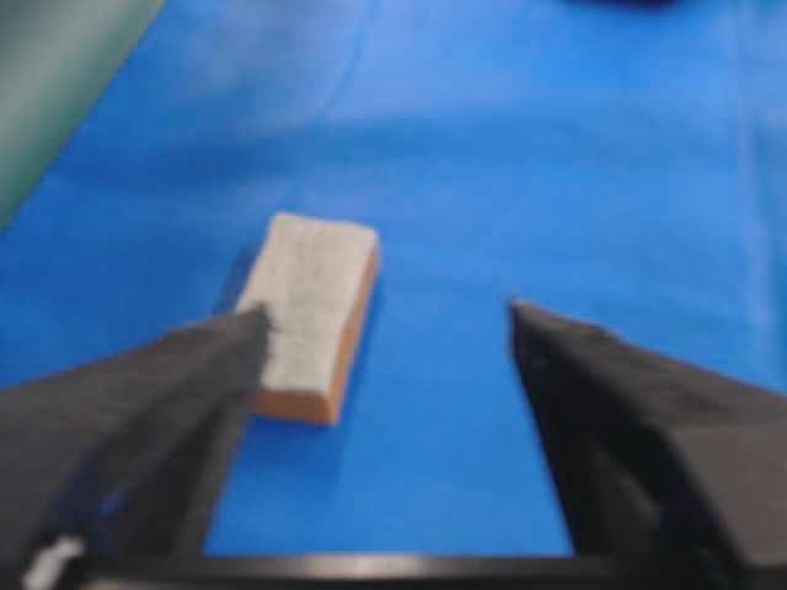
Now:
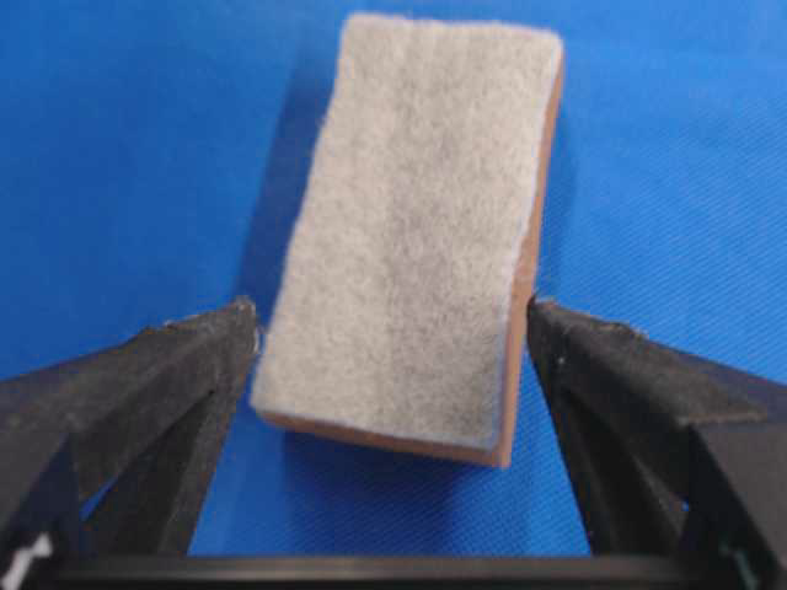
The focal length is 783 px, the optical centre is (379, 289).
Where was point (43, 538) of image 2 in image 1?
on the gripper
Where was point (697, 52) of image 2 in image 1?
[437, 272]
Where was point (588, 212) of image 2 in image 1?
[379, 334]
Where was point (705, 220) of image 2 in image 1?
[432, 340]
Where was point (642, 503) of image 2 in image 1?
on the gripper
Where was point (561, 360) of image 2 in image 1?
on the gripper
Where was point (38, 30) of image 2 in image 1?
[109, 231]
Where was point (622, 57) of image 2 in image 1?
[403, 271]
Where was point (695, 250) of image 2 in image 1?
[426, 352]
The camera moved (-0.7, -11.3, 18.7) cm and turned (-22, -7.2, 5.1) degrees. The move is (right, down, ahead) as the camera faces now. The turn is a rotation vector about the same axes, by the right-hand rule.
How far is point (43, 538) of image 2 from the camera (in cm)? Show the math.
Same point in image 1: it moves with the camera, so can't triangulate
Depth ≈ 8.8 cm
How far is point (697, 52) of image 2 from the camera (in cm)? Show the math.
Same point in image 1: (437, 272)
Lens distortion: small
Corrected for the turn = (437, 272) rotated by (22, 7.2, -5.1) degrees = (532, -61)
Shift in x = 532 - 697 = -165 px
Pixels from centre = 532 - 379 = 153 px
Depth = (focal length * move right - pixels from centre * move ahead) / shift = (783 * (-0.7) - 153 * 18.7) / (-165) = (-548.1 - 2861.1) / (-165) = -3409.2 / (-165) = 20.7 cm
